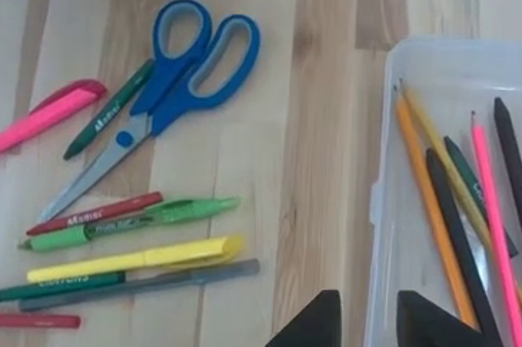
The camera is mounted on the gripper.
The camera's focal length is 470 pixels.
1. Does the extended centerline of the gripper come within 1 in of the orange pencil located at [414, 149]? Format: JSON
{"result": false}
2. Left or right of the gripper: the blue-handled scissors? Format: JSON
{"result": "left"}
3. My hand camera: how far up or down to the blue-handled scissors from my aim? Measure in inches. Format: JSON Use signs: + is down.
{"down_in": -1.2}
